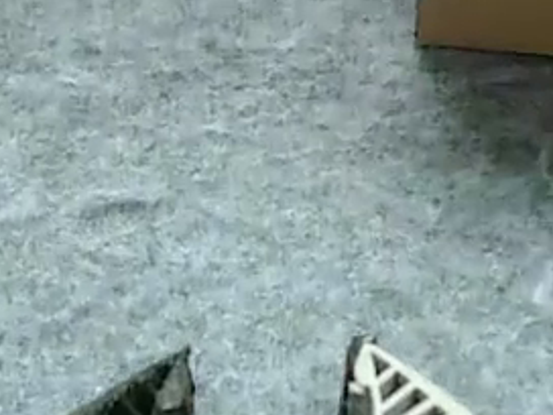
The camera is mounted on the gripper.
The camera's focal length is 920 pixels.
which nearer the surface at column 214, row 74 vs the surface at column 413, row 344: the surface at column 413, row 344
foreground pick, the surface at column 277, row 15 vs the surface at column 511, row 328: the surface at column 511, row 328
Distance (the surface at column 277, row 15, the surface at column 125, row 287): 3 inches
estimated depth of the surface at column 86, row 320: 7 inches
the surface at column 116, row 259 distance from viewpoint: 7 inches
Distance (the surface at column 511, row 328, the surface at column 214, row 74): 3 inches
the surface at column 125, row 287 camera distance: 7 inches
